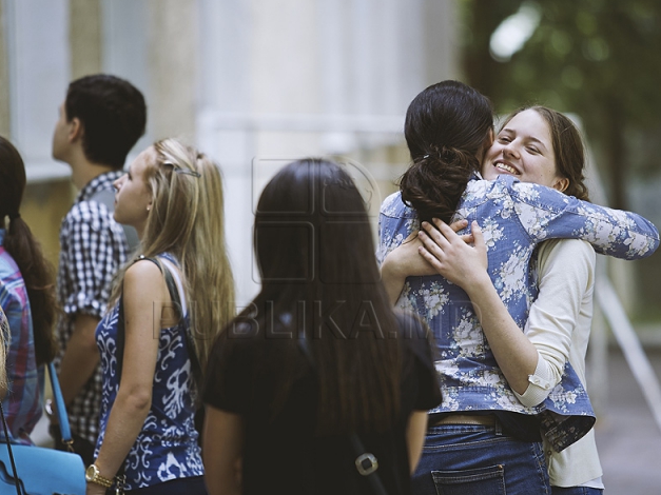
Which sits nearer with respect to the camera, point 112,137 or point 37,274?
point 37,274

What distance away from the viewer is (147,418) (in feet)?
18.7

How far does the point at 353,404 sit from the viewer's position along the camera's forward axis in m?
3.90

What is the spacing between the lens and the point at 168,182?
5.93m

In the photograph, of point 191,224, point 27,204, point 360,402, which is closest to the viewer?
point 360,402

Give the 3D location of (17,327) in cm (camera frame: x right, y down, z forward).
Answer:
(-98, 25, 590)

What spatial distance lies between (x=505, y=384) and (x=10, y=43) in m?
5.73

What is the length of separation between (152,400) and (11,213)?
0.93 metres

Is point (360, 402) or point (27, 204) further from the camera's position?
point (27, 204)

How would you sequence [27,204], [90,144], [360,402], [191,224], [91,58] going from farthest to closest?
[91,58] → [27,204] → [90,144] → [191,224] → [360,402]

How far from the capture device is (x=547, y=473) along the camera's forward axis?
484 centimetres

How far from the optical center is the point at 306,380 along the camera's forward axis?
3883mm

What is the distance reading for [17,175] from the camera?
6.20m

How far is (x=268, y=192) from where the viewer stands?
4.05m

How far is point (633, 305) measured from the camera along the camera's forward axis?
4242 centimetres

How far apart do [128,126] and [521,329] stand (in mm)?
3251

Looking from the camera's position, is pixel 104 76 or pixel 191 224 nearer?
pixel 191 224

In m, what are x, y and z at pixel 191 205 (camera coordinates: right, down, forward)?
(-0.43, -0.13, 5.90)

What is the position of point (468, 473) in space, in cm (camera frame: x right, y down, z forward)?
(34, 55, 463)

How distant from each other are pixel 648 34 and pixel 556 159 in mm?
25504

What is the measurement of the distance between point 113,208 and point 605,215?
288 centimetres

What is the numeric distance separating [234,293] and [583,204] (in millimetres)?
1605

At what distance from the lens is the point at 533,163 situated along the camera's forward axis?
207 inches
